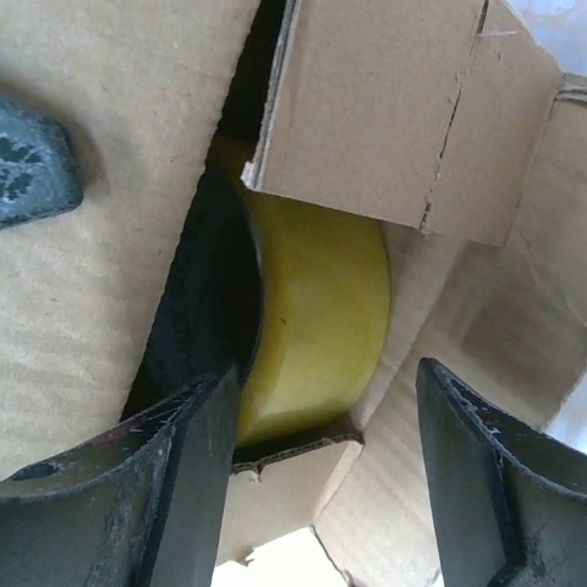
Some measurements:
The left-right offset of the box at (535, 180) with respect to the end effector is 5.9cm right.
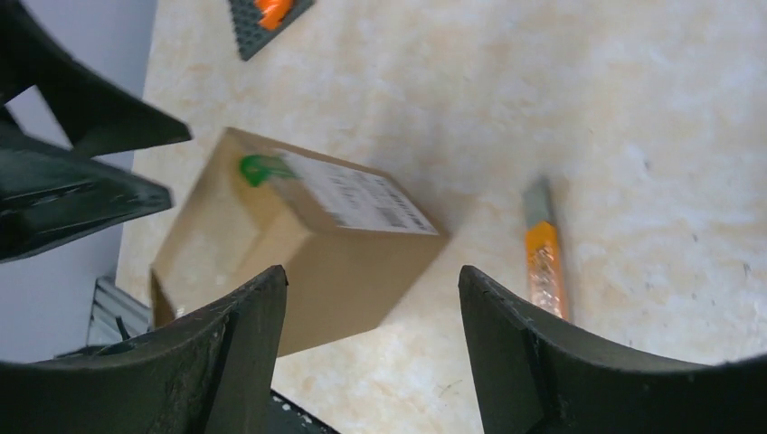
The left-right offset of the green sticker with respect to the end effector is 6.4cm left.
